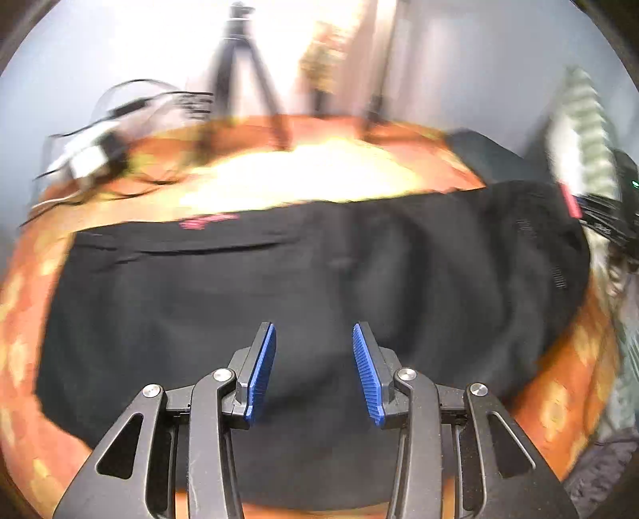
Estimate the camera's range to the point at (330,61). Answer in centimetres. about 25.6 centimetres
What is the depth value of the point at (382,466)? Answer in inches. about 4.3 inches
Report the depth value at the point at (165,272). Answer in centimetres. about 16.9 centimetres
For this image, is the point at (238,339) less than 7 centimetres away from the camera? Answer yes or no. no
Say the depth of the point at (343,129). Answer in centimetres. about 35.1 centimetres
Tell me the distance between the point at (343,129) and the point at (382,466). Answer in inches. about 16.5 inches
